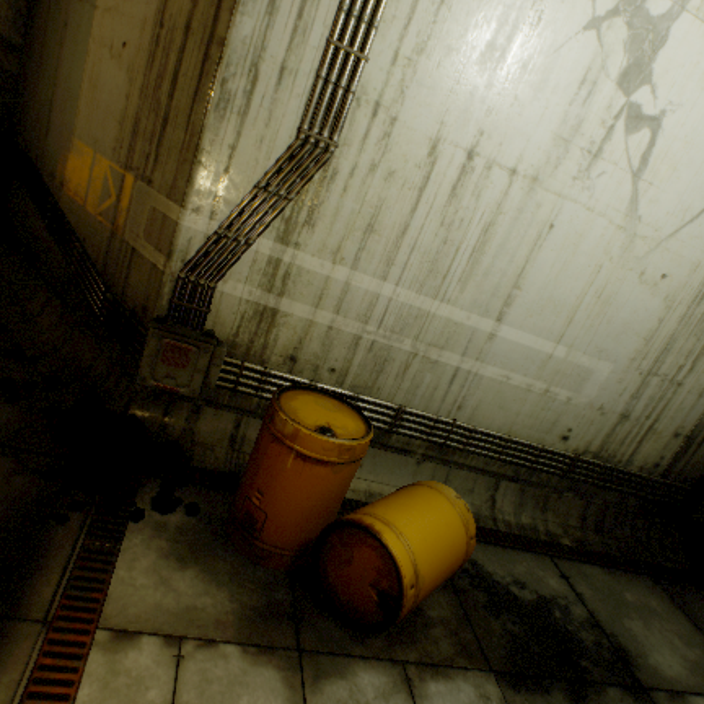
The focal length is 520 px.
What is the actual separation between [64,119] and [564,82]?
195 inches

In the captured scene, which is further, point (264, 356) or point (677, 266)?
point (677, 266)

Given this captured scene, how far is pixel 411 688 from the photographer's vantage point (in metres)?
3.33

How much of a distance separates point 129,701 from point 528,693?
2.73 m

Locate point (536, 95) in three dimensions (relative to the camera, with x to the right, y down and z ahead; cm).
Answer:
(150, -207, 434)

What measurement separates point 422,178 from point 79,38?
3.87m

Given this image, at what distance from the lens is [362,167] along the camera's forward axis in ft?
14.1

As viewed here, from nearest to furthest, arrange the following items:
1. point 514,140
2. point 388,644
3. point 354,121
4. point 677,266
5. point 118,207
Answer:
point 388,644
point 354,121
point 514,140
point 118,207
point 677,266

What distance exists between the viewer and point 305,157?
165 inches

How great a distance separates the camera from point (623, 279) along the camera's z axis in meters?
5.15

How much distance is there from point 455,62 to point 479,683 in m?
4.60

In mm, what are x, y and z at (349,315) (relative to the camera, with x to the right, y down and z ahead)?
(-25, -322, 4768)

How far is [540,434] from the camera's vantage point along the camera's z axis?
570 cm

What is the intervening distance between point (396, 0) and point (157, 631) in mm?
4550

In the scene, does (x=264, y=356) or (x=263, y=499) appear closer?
(x=263, y=499)

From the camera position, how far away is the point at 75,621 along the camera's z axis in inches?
113

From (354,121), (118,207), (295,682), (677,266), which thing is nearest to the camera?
(295,682)

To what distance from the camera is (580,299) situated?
16.9 ft

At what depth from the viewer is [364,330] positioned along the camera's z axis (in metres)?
4.85

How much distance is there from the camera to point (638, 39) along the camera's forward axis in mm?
4328

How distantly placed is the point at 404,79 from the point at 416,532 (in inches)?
134

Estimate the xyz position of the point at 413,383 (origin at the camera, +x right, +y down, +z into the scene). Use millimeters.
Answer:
(603, 327, 5164)

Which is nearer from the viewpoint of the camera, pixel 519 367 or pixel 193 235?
pixel 193 235
